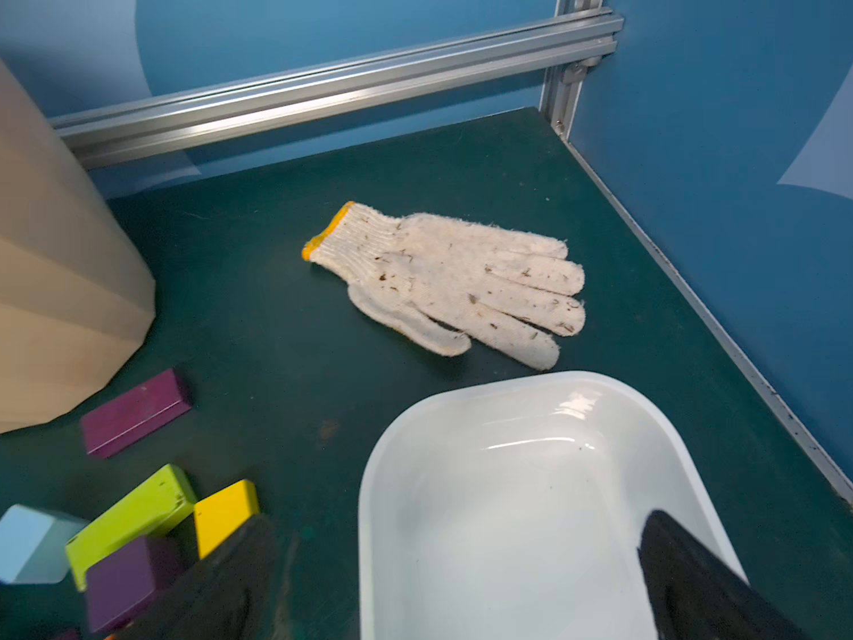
Operator: Is the claim 'the cube at (x=21, y=553) is not on the left side of the photo' correct?
Robot: No
Operator: Poking the purple brick at (x=123, y=420) so it moves toward the image's vertical centre line: right or left side?
Robot: Left
